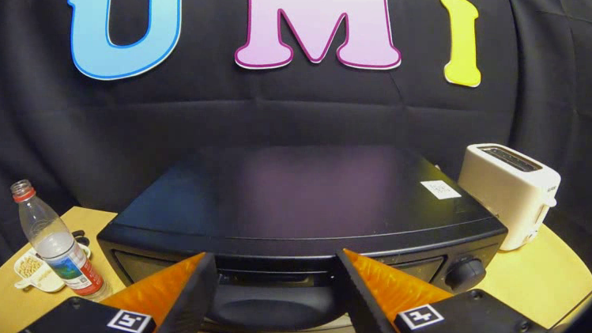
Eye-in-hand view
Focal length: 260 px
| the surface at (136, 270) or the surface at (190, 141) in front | The surface at (136, 270). |
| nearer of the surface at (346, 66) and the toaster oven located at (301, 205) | The toaster oven located at (301, 205). |
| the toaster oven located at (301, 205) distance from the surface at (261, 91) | 13 inches. |
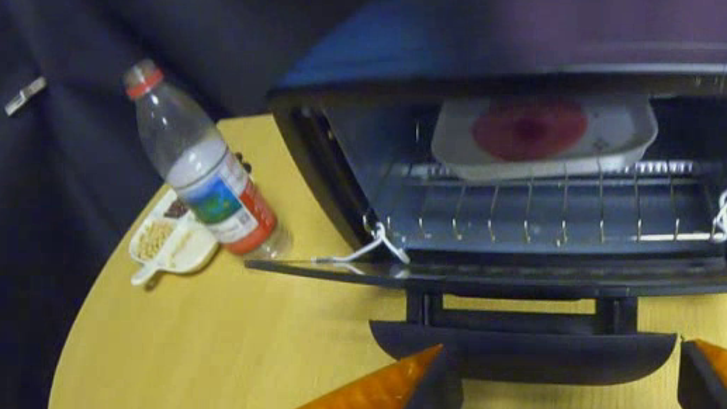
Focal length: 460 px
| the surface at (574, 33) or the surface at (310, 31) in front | The surface at (574, 33). |
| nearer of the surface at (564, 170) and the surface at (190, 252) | The surface at (564, 170). |
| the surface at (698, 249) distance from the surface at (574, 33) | 7 inches. |
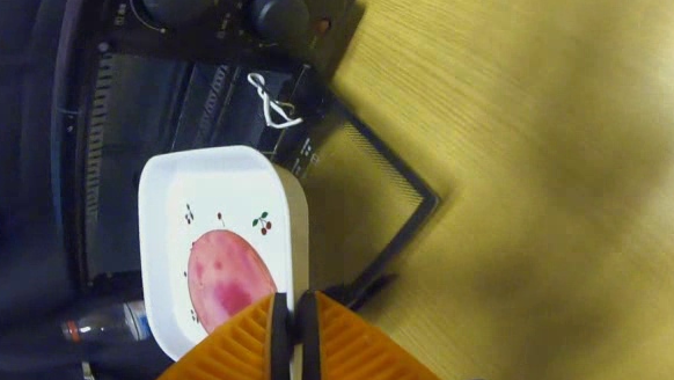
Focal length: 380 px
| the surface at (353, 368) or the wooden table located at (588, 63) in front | The surface at (353, 368). |
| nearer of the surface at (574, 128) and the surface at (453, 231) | The surface at (574, 128). |
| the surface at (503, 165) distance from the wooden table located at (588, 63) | 3 inches. |
